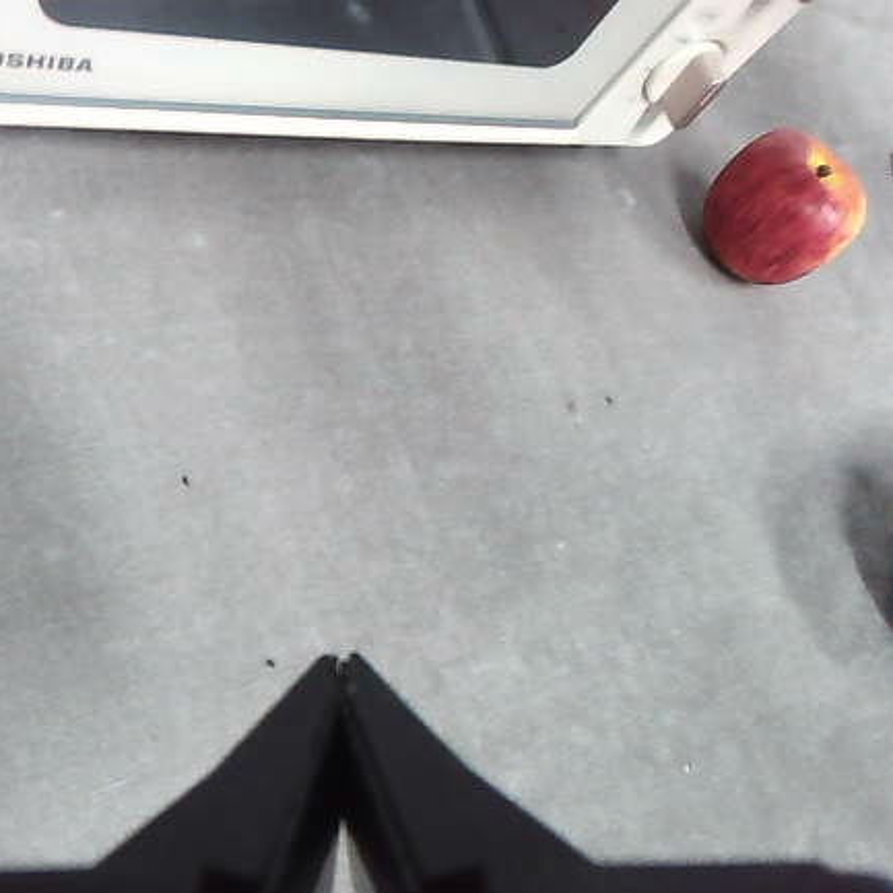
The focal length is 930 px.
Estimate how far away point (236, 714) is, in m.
0.319
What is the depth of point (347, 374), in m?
0.390
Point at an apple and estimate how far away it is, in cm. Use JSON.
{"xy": [784, 207], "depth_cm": 47.6}
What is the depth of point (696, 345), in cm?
48.9
